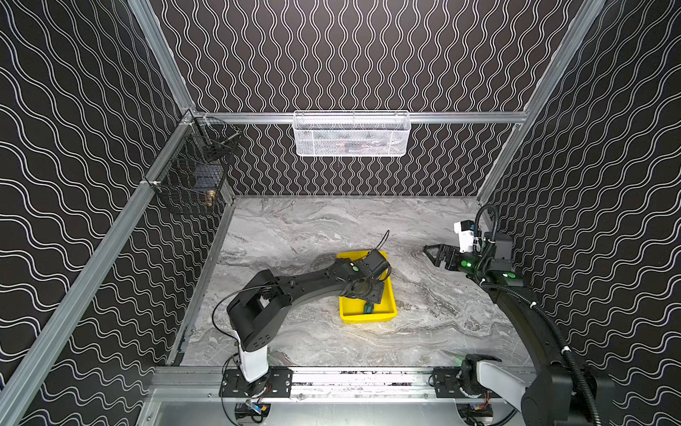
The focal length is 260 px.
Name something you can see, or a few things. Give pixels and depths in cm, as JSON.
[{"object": "aluminium back crossbar", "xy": [198, 116], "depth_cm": 92.9}, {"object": "aluminium corner frame post", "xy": [519, 132], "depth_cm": 97.6}, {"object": "aluminium left frame rail", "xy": [78, 284], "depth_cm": 53.0}, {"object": "brass item in wire basket", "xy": [209, 197], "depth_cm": 83.6}, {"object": "aluminium base rail", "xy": [168, 384], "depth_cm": 77.2}]
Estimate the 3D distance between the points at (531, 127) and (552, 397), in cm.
90.1
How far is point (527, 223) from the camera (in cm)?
96.1
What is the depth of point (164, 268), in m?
0.812
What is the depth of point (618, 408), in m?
0.630
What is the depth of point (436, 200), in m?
1.225
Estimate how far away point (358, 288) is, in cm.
64.4
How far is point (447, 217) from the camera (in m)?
1.167
